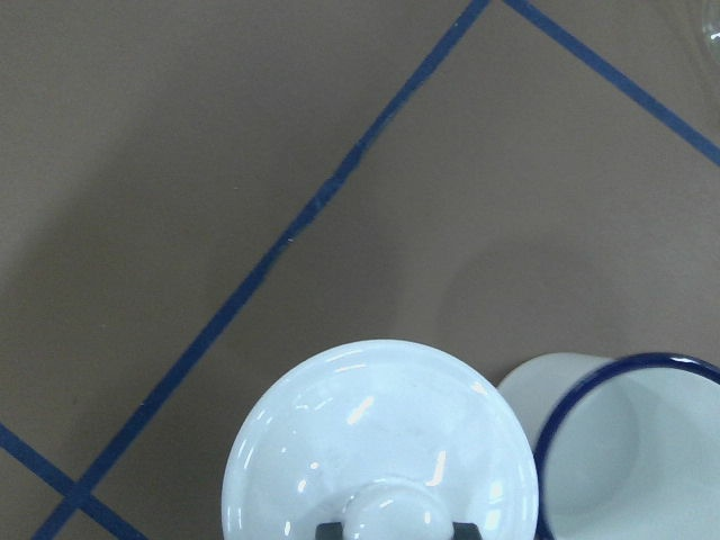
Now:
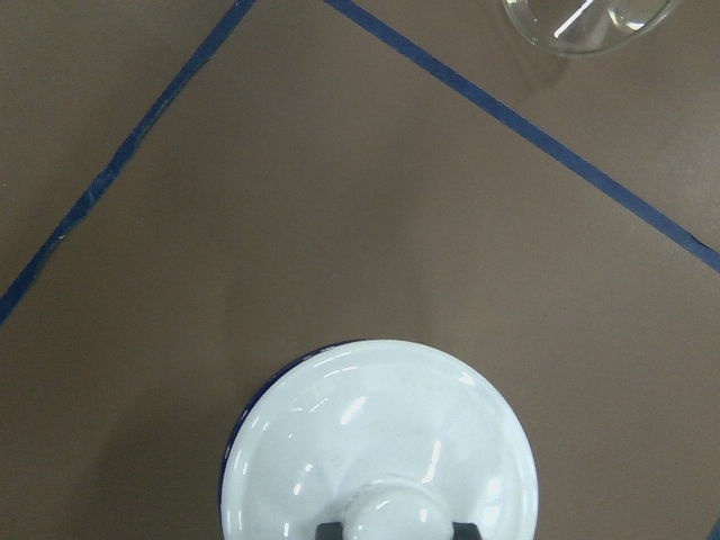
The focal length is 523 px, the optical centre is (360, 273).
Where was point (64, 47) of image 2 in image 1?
[293, 61]
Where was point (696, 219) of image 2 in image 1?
out of view
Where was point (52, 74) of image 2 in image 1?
[281, 86]
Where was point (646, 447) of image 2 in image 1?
out of view
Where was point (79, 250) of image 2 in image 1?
[306, 252]
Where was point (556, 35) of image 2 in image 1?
out of view
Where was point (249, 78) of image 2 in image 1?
[465, 97]
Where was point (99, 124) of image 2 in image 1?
[325, 135]
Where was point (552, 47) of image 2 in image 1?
out of view
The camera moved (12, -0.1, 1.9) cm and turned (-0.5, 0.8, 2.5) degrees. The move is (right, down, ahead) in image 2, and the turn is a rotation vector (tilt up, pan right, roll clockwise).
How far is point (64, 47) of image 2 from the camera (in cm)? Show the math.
Match in image 1: (293, 61)
Lens distortion: small
Corrected for the turn = (293, 61) rotated by (0.5, -0.8, -2.5) degrees = (276, 59)
Disparity in x = 276 - 64 = 212 px
Pixels from centre = 276 - 360 = -84 px
Depth = (focal length * move right - pixels from centre * move ahead) / disparity = (523 * 12 - (-84) * 1.9) / 212 = (6276 - (-159.6)) / 212 = 6435.6 / 212 = 30.4 cm
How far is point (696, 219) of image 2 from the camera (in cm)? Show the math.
Match in image 1: out of view, so can't triangulate
Depth ≈ 30.3 cm
